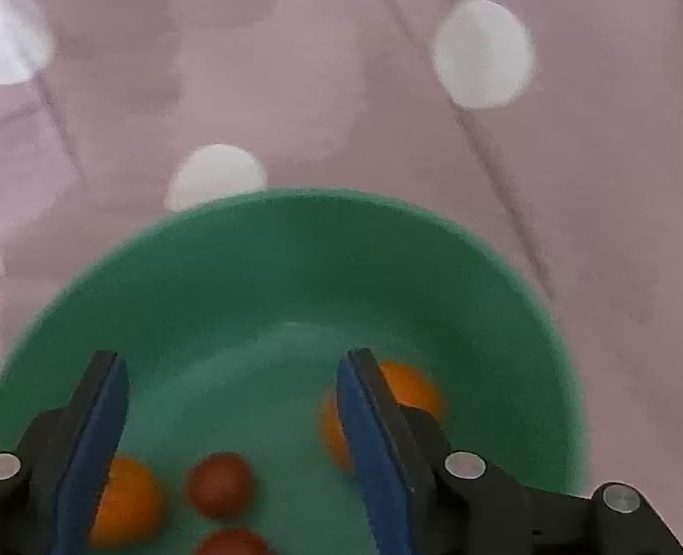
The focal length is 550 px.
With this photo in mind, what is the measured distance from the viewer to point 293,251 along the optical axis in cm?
23.3

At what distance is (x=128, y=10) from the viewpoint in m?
0.31

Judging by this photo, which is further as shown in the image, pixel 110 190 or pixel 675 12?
pixel 110 190

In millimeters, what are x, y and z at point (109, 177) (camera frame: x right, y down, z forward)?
(-160, -69, 353)

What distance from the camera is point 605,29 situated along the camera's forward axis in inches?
10.78

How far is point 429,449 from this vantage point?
9.0 centimetres

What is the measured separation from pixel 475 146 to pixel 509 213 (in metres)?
0.04

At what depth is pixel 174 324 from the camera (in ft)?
0.79

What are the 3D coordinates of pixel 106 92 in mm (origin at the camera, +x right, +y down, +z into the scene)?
(-156, -125, 329)

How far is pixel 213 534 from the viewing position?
0.19m

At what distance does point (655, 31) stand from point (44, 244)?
1.389 ft

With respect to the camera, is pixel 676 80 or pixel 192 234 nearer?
pixel 192 234

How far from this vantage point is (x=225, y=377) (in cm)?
25.1

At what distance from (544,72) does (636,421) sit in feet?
0.65

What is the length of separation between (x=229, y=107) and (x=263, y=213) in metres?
0.17

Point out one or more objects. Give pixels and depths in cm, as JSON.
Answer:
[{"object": "green bowl", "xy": [204, 252], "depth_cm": 22.9}, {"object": "pink dotted cloth", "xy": [329, 74], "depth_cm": 35.2}]

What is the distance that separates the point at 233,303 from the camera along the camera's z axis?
0.25 m

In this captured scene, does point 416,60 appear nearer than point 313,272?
No
